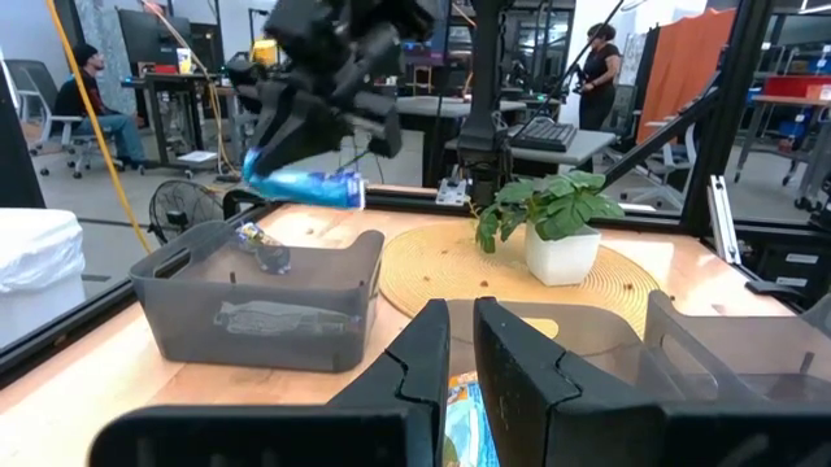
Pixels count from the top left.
Query: How far do I shift left or right to line up with the blue-and-white granola bar at (305, 188)?
Result: 0.102 meters left.
Query: How far should the end effector advance along its axis to be level with the blue-and-white granola bar at (305, 188)?
Result: About 0.234 meters.
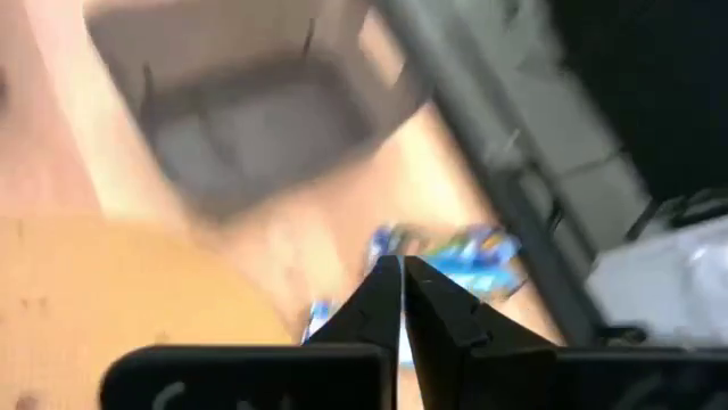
Query: How far do I shift left or right to line up with the bars at (456, 251)?
Result: 0.063 meters right.
Query: How far should the end effector advance along its axis to be level with the bars at (456, 251)?
Result: About 0.172 meters.
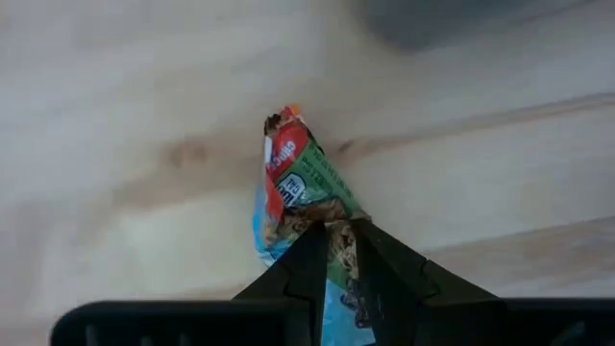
Query: How far do I shift left or right to line up with the granola bar at (298, 187)?
Result: 0.014 meters left.
